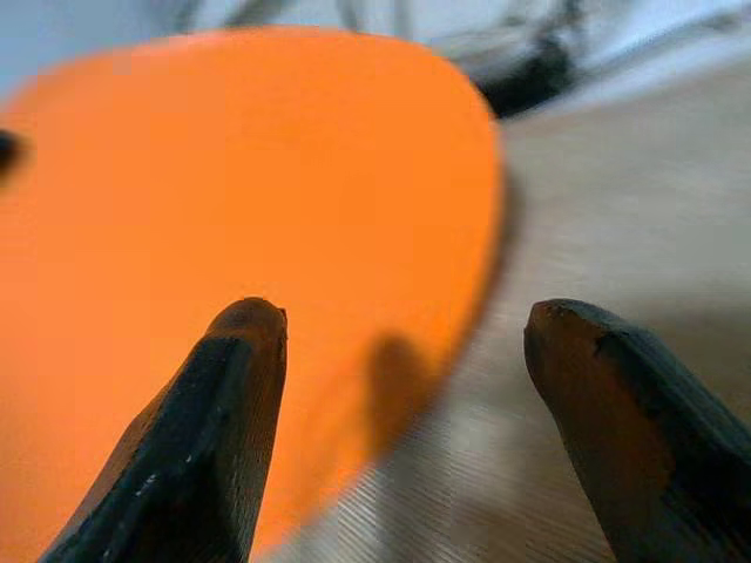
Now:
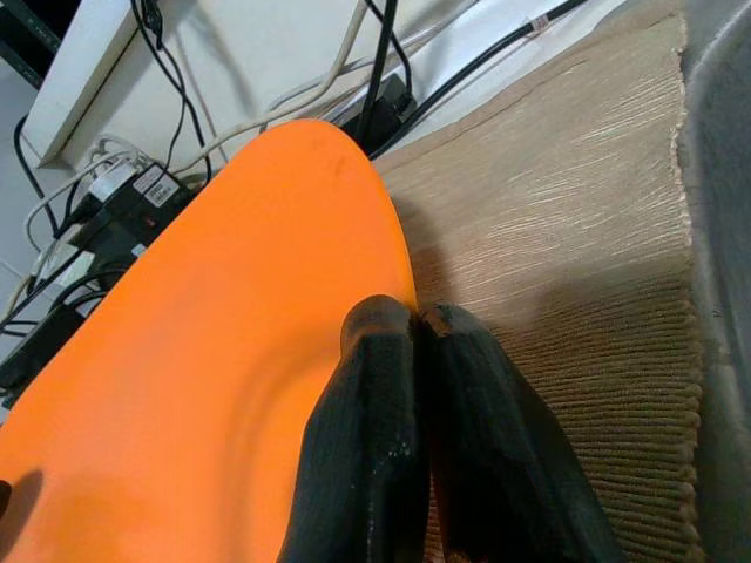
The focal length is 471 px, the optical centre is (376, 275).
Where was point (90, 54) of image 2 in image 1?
out of view
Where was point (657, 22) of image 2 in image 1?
out of view
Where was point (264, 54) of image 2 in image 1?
out of view
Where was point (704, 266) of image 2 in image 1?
out of view
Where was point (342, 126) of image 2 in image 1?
[494, 78]
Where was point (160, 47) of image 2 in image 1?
out of view
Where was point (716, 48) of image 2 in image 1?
out of view
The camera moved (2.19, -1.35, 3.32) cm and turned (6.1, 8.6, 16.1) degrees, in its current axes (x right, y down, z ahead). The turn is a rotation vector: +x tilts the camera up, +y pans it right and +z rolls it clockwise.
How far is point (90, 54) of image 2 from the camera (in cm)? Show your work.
Same point in image 1: out of view, so can't triangulate
Depth: about 46.6 cm
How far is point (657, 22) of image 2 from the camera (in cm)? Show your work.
Same point in image 1: out of view, so can't triangulate
Depth: about 18.8 cm
